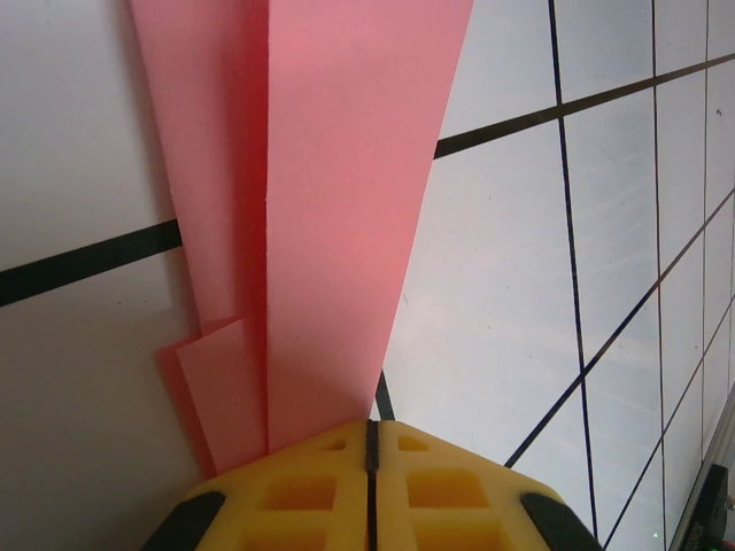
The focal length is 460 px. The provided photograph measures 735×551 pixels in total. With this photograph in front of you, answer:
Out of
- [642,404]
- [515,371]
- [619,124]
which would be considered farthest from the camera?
[642,404]

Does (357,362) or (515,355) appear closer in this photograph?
(357,362)

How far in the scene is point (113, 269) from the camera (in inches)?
2.46

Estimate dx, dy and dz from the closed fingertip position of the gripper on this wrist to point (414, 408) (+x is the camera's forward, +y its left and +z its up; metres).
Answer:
(0.016, -0.010, 0.003)

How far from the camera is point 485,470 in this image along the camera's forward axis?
70 mm

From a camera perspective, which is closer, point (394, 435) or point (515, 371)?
point (394, 435)

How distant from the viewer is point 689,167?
26.3cm

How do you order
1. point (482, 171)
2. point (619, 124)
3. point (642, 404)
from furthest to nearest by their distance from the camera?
point (642, 404)
point (619, 124)
point (482, 171)

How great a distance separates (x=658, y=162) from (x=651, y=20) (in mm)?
64

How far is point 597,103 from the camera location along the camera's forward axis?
0.167m

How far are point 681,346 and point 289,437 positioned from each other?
0.295 m

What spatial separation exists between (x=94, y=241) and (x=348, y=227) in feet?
0.124

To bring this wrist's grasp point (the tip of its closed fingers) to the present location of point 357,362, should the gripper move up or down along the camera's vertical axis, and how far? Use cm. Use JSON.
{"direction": "up", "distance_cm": 1.8}

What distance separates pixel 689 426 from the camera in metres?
0.321

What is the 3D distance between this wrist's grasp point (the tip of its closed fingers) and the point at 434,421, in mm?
27

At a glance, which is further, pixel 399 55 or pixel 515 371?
pixel 515 371

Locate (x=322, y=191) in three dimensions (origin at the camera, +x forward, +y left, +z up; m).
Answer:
(0.073, 0.007, 0.014)

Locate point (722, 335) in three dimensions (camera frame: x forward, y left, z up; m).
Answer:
(0.378, -0.301, -0.048)

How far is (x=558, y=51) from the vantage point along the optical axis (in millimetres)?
144

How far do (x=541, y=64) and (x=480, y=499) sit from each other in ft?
0.414

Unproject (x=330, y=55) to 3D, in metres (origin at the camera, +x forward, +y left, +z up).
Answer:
(0.069, 0.005, 0.034)

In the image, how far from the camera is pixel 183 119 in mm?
64

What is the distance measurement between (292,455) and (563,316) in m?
0.121

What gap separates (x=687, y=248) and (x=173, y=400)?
0.307m

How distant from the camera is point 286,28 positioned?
0.212 feet

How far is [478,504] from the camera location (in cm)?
6.6

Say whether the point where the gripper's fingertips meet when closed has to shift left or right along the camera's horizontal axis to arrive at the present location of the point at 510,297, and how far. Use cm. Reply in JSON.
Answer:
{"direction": "right", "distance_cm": 4.2}
